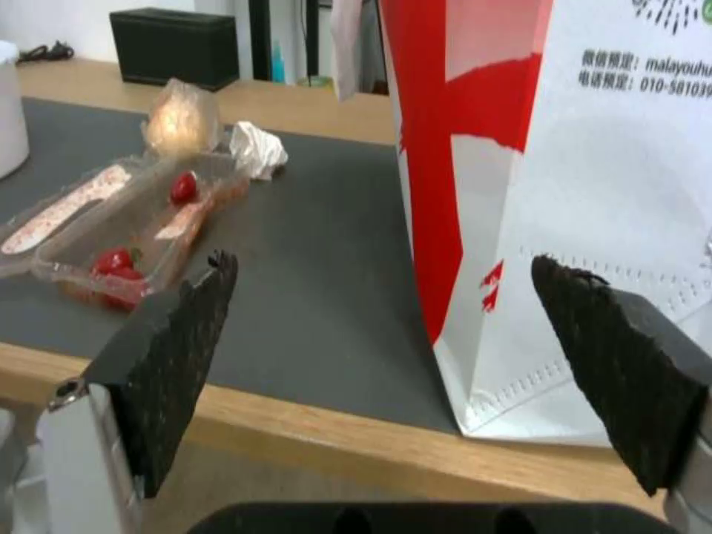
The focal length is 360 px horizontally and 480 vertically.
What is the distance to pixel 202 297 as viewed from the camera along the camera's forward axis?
10.0 centimetres

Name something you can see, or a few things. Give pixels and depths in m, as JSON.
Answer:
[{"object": "bag", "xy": [594, 186], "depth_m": 0.170}]

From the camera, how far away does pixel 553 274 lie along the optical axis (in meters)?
0.115

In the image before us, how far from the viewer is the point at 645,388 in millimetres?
82

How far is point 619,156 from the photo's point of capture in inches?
6.46

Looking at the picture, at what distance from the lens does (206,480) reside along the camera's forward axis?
992 mm

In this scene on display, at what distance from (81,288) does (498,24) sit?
1.043 feet

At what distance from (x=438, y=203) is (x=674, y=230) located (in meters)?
0.113

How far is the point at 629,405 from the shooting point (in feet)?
0.286

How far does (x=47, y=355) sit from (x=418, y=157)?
273 millimetres

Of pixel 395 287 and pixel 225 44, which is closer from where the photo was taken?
pixel 395 287

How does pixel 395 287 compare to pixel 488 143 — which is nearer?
pixel 488 143

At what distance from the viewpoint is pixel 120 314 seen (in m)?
0.277

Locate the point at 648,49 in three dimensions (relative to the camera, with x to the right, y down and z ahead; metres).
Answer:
(0.121, -0.068, 0.149)

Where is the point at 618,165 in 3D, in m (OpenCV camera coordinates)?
(0.120, -0.035, 0.165)

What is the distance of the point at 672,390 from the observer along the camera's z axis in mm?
76

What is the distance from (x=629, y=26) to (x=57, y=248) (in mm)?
383

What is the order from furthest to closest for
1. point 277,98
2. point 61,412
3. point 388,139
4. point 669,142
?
1. point 277,98
2. point 388,139
3. point 669,142
4. point 61,412
